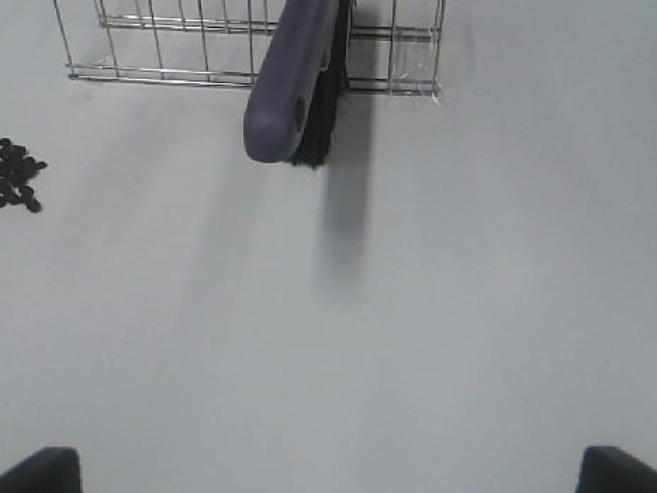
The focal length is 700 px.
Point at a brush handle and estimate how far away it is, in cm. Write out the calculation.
Position in the image: (297, 52)
Endpoints: (261, 67), (314, 86)
Apparent size = sqrt((314 - 261)^2 + (86 - 67)^2) = 56 px
Physical size: about 3.0 cm
Depth = focal length * physical size / apparent size = 700 * 3.0 / 56 = 37.5 cm
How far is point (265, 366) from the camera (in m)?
0.401
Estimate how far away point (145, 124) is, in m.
0.536
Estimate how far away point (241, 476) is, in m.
0.359
